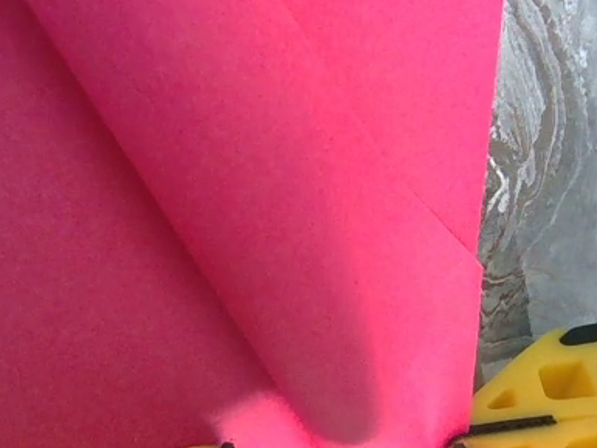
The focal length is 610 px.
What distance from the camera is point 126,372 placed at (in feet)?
0.250

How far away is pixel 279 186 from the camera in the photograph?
74 mm

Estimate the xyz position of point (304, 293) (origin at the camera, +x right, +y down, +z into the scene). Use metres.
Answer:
(0.001, 0.009, 0.082)

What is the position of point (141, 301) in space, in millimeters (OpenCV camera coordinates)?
(-19, 9, 75)

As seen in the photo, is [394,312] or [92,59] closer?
[92,59]

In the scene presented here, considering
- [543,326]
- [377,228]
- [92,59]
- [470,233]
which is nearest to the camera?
[92,59]

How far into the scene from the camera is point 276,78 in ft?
0.232

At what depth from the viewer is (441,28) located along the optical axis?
0.092 meters

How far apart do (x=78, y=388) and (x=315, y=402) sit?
1.39 inches

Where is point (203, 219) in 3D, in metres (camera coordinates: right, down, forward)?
(-0.011, -0.001, 0.073)

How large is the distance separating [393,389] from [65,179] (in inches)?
2.43

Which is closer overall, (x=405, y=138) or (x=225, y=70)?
(x=225, y=70)

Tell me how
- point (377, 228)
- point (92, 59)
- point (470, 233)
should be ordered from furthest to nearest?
point (470, 233) → point (377, 228) → point (92, 59)

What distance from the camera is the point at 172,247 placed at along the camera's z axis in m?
0.076

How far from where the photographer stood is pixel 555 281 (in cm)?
16.2

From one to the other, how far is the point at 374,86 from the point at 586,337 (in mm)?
88

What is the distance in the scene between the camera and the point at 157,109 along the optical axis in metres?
0.066

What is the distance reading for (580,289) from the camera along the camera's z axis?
0.577 feet

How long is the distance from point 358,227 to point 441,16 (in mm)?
35

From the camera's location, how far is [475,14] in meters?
0.095

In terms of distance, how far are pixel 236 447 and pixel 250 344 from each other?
1.7cm

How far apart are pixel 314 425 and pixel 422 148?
0.048m

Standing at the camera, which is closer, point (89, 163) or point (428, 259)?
point (89, 163)
